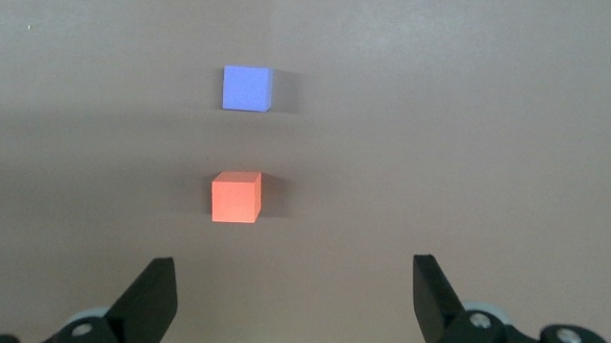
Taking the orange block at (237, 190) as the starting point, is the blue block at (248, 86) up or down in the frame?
up
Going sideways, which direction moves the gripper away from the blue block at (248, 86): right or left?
right
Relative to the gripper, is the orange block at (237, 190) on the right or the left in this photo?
left
